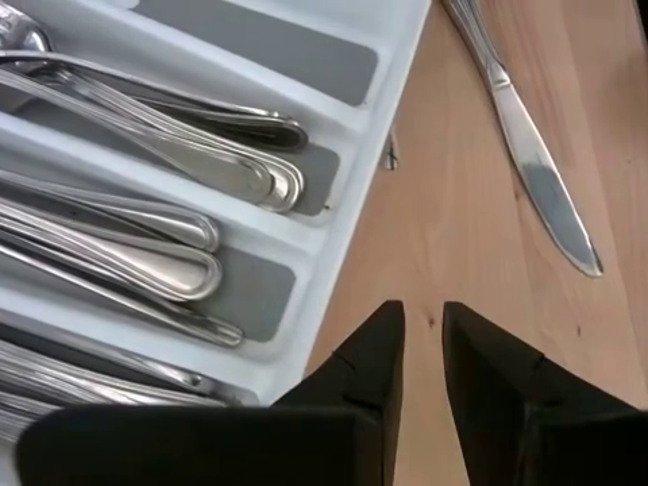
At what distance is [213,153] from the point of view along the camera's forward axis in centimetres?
19.9

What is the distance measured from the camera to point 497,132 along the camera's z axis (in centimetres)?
21.6

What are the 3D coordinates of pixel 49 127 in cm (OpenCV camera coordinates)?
(-11.3, -4.8, 19.4)

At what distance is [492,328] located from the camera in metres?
0.084

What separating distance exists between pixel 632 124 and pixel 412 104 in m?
0.120

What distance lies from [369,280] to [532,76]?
142 mm

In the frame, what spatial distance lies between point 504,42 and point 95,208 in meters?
0.217

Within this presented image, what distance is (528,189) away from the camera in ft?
0.684

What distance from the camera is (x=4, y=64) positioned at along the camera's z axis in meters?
0.198

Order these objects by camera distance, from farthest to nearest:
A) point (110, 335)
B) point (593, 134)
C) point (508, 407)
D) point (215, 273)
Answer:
1. point (593, 134)
2. point (215, 273)
3. point (110, 335)
4. point (508, 407)

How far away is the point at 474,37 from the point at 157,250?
0.632ft

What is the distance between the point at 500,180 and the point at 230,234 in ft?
0.433

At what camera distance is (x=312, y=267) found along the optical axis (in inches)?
7.50

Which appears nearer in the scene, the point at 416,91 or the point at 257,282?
the point at 257,282

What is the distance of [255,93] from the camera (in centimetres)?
19.6

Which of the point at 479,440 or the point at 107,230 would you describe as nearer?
the point at 479,440

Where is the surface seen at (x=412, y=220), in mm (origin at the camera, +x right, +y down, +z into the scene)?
(43, -11, 206)

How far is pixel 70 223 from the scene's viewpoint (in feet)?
0.614

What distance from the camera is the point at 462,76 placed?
0.735ft

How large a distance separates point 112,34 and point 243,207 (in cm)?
9.6

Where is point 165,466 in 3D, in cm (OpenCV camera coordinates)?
(-1.3, 1.8, 3.7)

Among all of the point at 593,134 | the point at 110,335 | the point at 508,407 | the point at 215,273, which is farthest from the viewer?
the point at 593,134

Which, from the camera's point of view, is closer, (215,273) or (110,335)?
(110,335)
